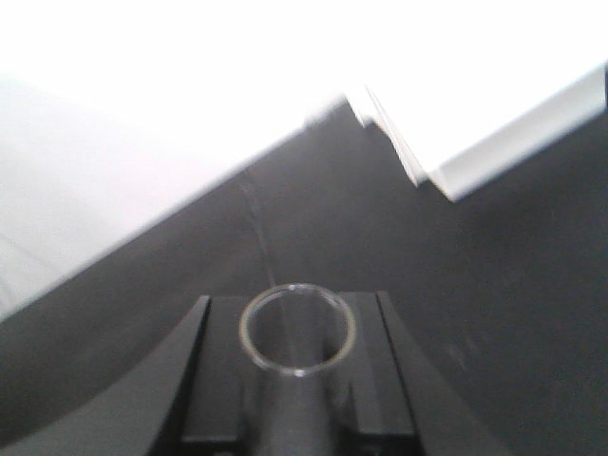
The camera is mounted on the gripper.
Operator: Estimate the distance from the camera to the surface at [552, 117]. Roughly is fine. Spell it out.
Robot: Thirty-four centimetres.
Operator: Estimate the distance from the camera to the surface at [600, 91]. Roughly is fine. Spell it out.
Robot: Thirty-four centimetres.
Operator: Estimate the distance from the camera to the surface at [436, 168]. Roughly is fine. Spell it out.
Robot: Thirty-five centimetres.
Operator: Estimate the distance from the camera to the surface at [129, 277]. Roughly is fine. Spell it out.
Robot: Fifty-six centimetres.
